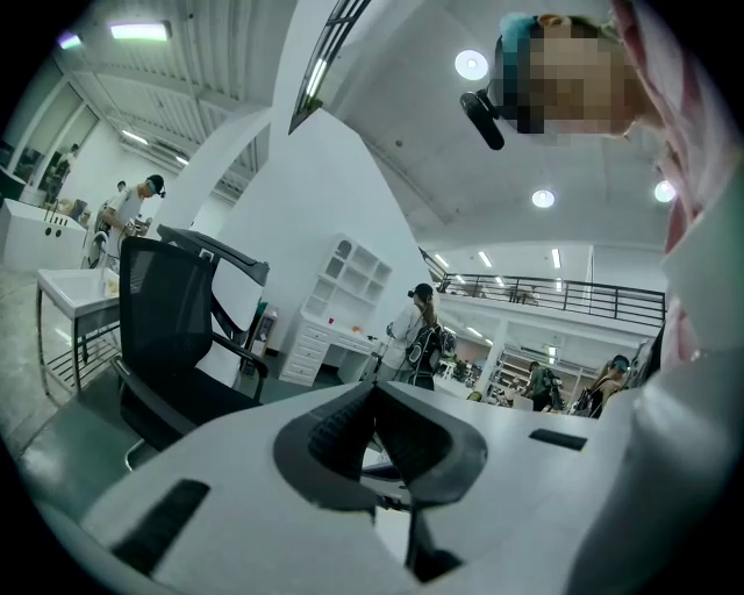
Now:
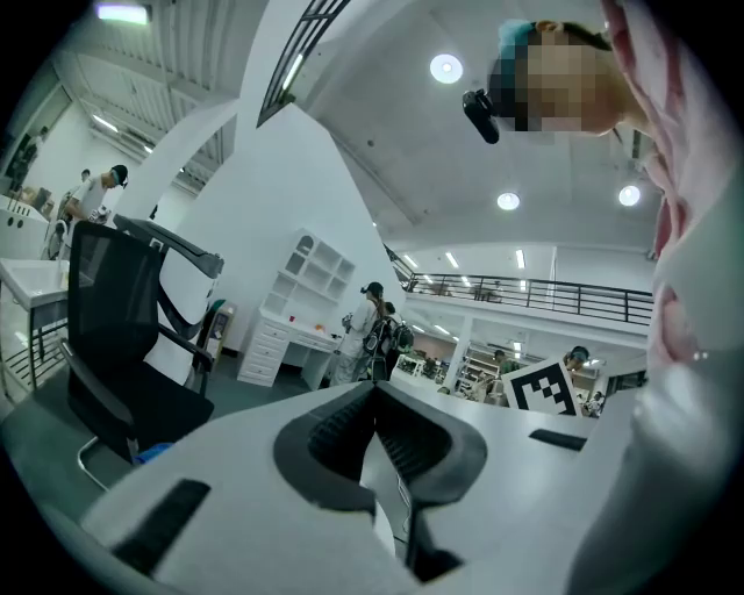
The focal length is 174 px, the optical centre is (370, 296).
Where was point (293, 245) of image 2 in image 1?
[332, 250]
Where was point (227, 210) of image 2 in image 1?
[266, 217]
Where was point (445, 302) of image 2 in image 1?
[479, 304]
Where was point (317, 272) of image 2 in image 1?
[355, 275]
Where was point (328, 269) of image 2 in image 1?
[365, 272]
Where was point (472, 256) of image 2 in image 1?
[506, 255]
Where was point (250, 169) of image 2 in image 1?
[286, 176]
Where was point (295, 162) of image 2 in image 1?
[330, 167]
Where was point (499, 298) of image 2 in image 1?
[535, 300]
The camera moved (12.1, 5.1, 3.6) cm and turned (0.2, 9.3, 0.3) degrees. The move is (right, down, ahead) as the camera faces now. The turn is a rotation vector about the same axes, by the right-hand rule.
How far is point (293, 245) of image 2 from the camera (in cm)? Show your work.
Same point in image 1: (332, 250)
Lens distortion: small
Corrected for the turn = (332, 250) rotated by (-0.2, -9.3, -0.3) degrees = (301, 249)
Shift in x = 301 − 293 = 8 px, too small to triangulate
Estimated depth ≈ 197.1 cm
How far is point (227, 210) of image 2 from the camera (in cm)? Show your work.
Same point in image 1: (266, 217)
Lens distortion: too large to triangulate
Estimated depth ≈ 157.2 cm
